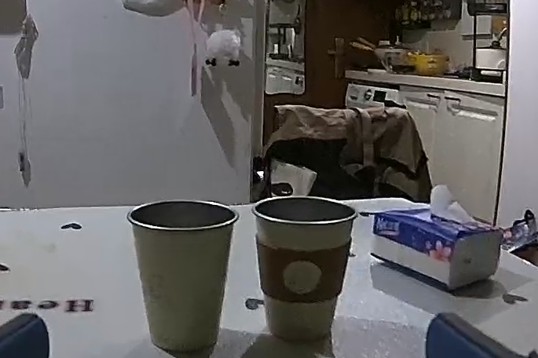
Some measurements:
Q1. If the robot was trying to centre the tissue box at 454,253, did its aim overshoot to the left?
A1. yes

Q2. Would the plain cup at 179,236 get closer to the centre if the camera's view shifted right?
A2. no

